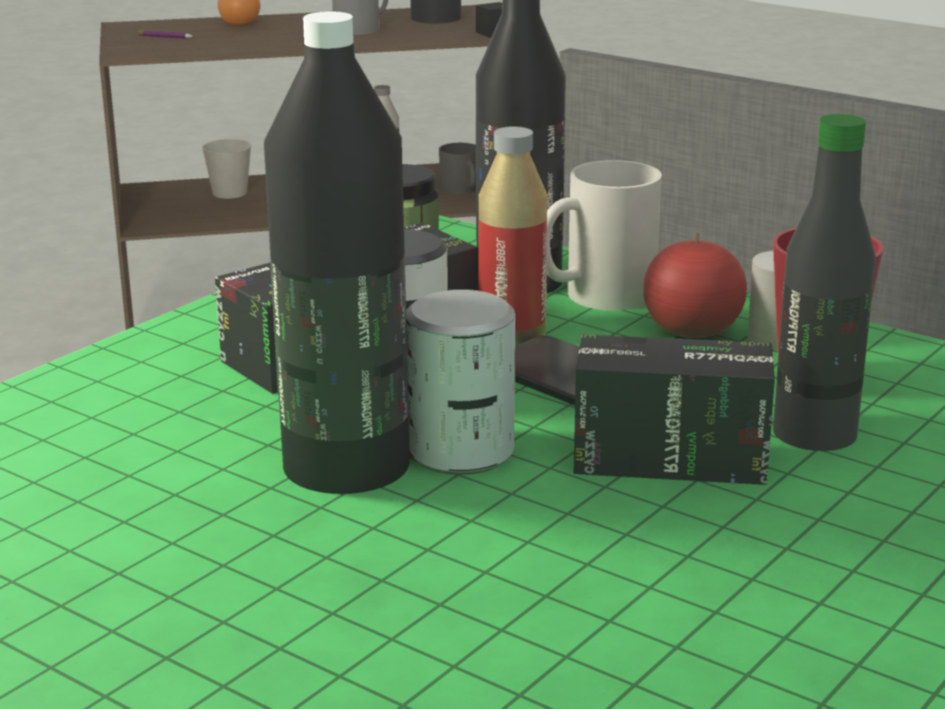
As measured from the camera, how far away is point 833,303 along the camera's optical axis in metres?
1.106

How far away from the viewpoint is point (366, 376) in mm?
1067

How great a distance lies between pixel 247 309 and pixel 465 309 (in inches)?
8.28

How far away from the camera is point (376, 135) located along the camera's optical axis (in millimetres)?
1016

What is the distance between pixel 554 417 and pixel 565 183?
0.689 metres

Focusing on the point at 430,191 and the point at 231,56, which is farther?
the point at 231,56

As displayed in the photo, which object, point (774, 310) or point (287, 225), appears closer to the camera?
point (287, 225)

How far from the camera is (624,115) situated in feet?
5.805

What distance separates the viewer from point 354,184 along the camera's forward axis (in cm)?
101.3

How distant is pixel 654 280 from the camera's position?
4.289 ft

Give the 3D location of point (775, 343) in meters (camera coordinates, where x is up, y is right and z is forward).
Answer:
(0.009, 0.242, 1.311)

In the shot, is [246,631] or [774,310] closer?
[246,631]

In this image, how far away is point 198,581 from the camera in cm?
99.9

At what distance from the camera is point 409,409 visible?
1.125m

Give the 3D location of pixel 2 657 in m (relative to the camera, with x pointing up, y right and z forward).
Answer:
(-0.171, -0.266, 0.927)

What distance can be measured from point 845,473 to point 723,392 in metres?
0.113

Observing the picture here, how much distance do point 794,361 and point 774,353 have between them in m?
0.172
